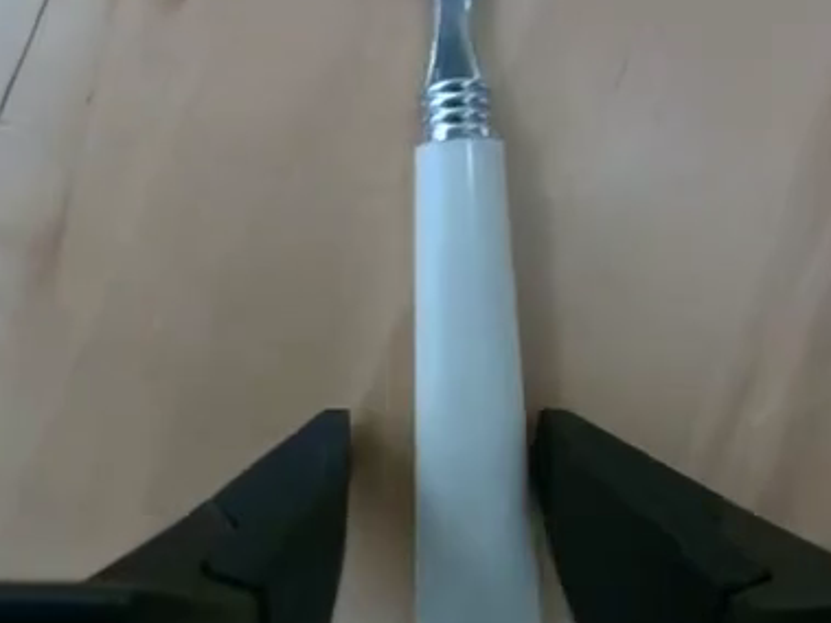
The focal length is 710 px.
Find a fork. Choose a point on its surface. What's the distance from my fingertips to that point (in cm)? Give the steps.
Where the fingertips would meet: pixel (456, 444), depth ≈ 11.0 cm
Fork: pixel (476, 558), depth ≈ 8.8 cm
Forward = object depth − fingertip depth = 8.8 − 11.0 = -2.2 cm
Right of the fingertips ≈ 0.1 cm
Down from the fingertips ≈ 1.0 cm
Straight-line distance = √(forward² + right² + down²) = √((-2.2)² + 0.1² + 1.0²) = 2.4 cm
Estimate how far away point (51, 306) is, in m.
0.10
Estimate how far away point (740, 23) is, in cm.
9.5
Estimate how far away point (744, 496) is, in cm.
9.5
